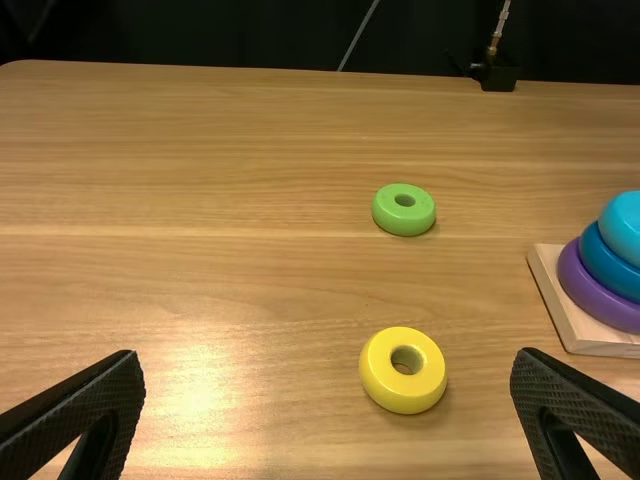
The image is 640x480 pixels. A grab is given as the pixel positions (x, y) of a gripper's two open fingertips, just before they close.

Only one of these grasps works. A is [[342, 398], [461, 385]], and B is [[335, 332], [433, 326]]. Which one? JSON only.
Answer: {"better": "A", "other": "slips"}

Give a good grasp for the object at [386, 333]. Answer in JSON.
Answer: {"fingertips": [[344, 351], [460, 405]]}

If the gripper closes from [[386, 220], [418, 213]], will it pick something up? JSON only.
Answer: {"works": false, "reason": "too_narrow"}

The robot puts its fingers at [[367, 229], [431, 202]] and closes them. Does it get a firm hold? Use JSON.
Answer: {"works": true}

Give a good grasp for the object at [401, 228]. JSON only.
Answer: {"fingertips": [[359, 206], [445, 225]]}

